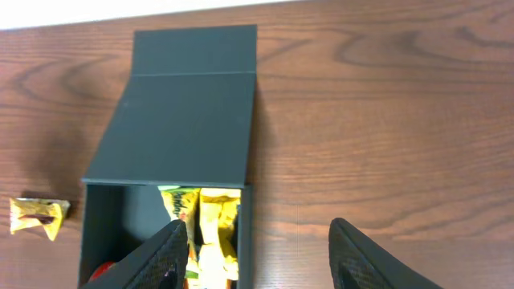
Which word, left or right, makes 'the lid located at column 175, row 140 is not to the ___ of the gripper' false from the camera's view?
Left

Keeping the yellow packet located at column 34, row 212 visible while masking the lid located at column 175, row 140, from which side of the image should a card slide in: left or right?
Right

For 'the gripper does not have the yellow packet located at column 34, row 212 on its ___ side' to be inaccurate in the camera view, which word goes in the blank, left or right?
Left

